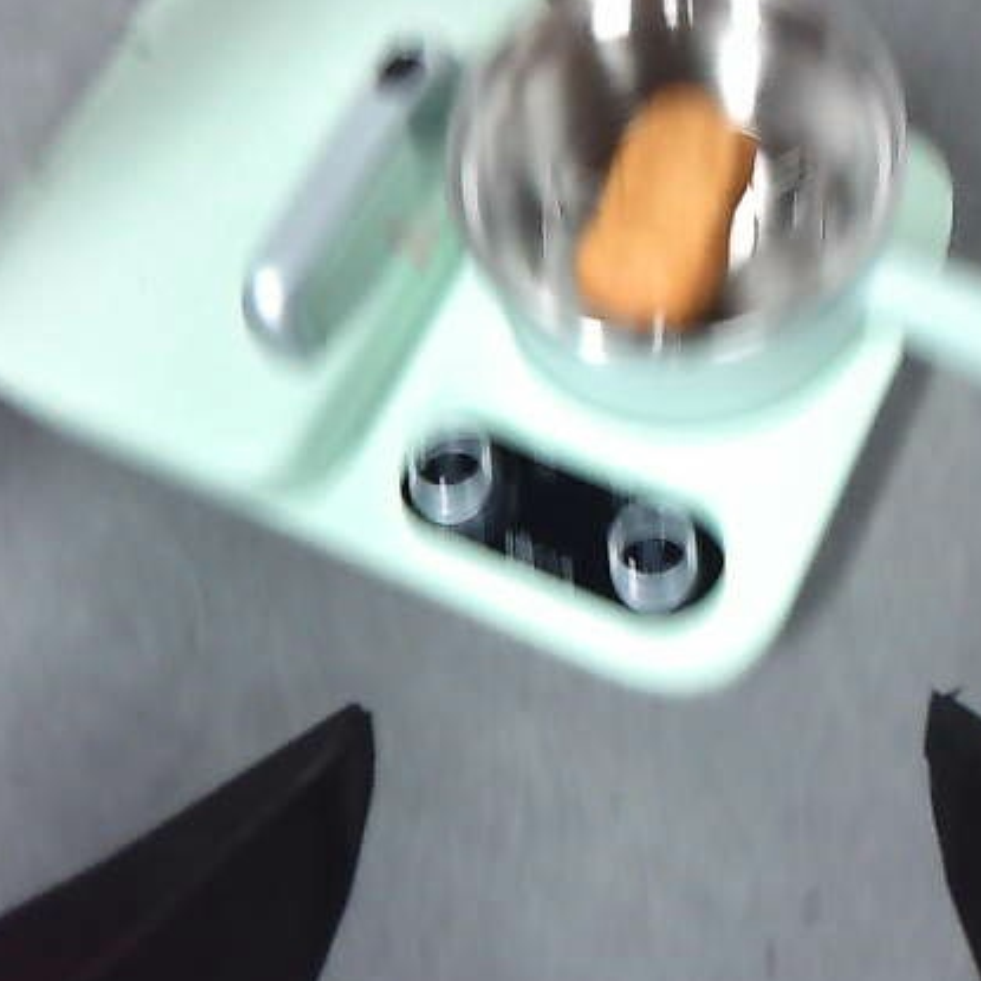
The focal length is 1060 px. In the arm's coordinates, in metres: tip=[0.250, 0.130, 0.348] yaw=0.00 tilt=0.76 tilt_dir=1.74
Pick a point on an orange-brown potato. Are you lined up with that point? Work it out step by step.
Orange-brown potato: at (653, 254)
Spot straight below the gripper: (770, 852)
Offset right in the image ≈ -0.027 m
Offset up in the image ≈ 0.183 m
Image right, in the arm's axes = (cos(yaw), sin(yaw)) = (cos(0.00), sin(0.00)) = (1.000, 0.000)
Image up, in the arm's axes = (-sin(yaw), cos(yaw)) = (0.000, 1.000)
Move = offset right * image right + offset up * image up = -0.027 * (1.000, 0.000) + 0.183 * (0.000, 1.000) = (-0.027, 0.183) m
Target = tip + move = (0.250, 0.130) + (-0.027, 0.183) = (0.223, 0.313) m
Length of the move = sqrt((-0.027)^2 + 0.183^2) = 0.185 m
Lined up (within 0.02 m)? 0.185 >= 0.02, so no
